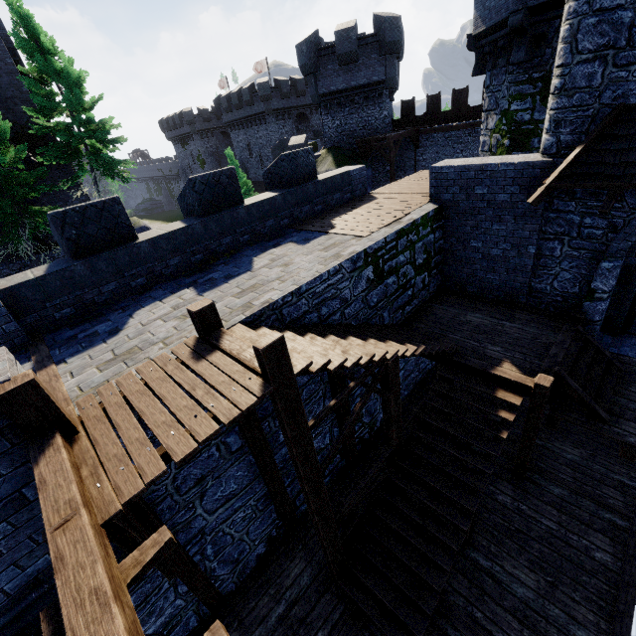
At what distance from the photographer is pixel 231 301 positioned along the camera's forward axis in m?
6.13

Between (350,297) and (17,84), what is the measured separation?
2928 cm

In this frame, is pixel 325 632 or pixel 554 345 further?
pixel 554 345

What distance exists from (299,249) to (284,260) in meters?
0.69

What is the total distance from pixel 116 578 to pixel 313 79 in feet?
90.3

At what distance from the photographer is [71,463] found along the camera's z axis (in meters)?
2.95

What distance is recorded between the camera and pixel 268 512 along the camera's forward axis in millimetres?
7355

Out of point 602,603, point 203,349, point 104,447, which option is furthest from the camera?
point 602,603

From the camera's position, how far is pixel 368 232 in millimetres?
8203

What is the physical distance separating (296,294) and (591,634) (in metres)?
8.18

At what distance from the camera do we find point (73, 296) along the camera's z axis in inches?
257

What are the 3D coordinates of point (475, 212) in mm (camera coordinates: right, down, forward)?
(4427, -2975, 8938)

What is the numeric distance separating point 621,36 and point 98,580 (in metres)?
10.5

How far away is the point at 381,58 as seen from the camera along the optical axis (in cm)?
2105

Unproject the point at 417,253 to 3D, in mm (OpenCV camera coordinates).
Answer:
(2854, -1831, 9086)

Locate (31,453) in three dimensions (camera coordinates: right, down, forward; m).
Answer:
(-2.75, 1.30, 3.05)

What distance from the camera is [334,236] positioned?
28.0 ft

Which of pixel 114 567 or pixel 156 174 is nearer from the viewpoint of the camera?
pixel 114 567

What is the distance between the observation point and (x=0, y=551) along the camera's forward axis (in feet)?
11.3

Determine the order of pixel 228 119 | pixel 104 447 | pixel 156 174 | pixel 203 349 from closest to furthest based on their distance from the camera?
pixel 104 447, pixel 203 349, pixel 228 119, pixel 156 174

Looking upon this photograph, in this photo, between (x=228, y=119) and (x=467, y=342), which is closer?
(x=467, y=342)

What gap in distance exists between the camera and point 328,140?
2489 centimetres

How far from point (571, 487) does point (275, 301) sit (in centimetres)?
853
